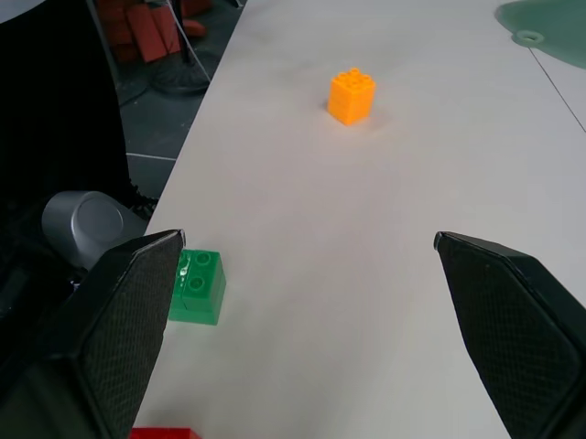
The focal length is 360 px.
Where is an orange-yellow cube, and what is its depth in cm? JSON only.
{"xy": [352, 87], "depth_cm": 33.9}
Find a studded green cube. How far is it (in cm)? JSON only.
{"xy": [200, 281], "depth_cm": 20.7}
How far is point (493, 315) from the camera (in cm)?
7.4
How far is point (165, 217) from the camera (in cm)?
30.3
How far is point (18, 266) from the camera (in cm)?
32.6
